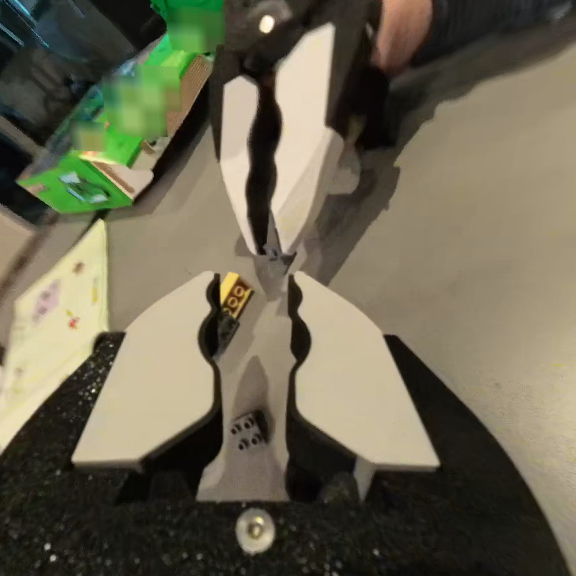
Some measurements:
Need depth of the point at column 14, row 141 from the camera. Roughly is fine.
Approx. 296 centimeters.
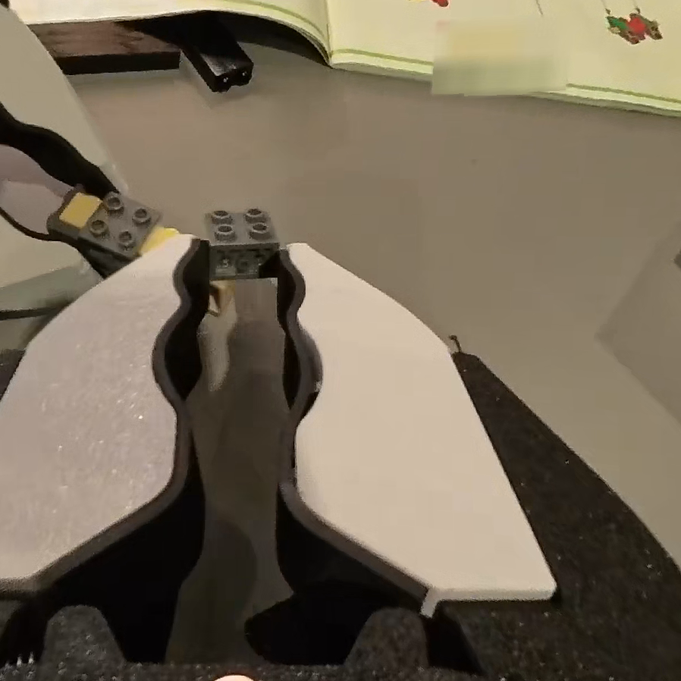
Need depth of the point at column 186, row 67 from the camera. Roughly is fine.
Approx. 21 centimeters.
